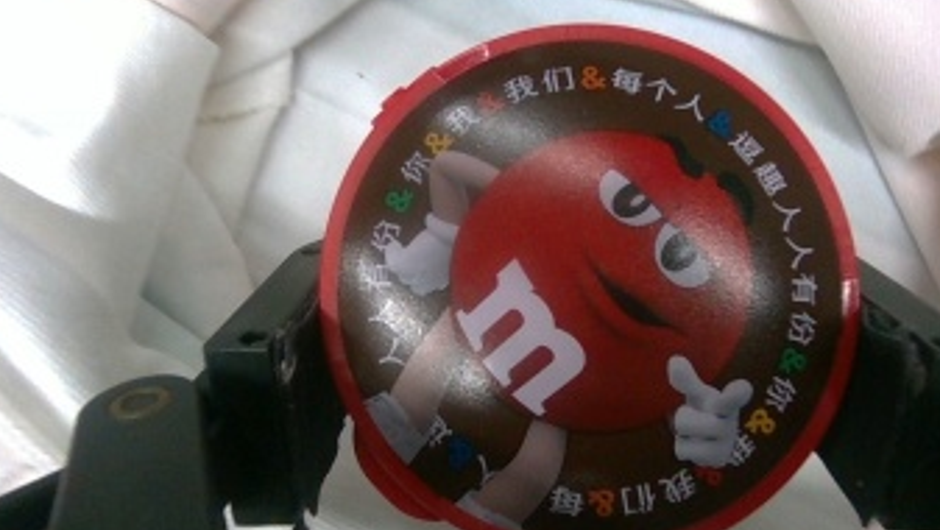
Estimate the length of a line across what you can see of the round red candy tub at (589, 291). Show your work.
True size ≈ 6.7 cm
Edge pixels: (322, 294), (857, 294)
Size in pixels = 857 - 322 = 535 px
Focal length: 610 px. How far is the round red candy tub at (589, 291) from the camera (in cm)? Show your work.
Depth = focal length × true size / size in pixels = 610 × 6.7 / 535 = 7.6 cm
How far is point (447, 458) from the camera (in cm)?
7.5
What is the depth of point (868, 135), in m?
0.166
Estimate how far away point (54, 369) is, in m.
0.096
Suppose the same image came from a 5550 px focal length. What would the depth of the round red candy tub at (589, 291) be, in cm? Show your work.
Depth = focal length × true size / size in pixels = 5550 × 6.7 / 535 = 69.5 cm
